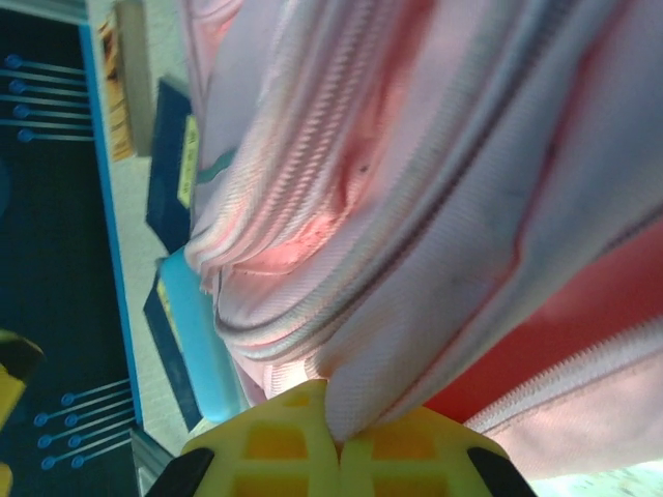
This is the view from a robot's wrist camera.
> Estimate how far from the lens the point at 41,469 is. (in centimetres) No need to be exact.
Approximately 64 centimetres.
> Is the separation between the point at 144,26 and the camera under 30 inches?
Yes.
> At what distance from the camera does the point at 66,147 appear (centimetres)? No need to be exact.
Approximately 66 centimetres.
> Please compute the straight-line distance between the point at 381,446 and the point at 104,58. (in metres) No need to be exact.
Approximately 0.63 metres.
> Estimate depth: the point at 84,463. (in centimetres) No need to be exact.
Approximately 68 centimetres.
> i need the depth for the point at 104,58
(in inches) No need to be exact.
Approximately 21 inches.
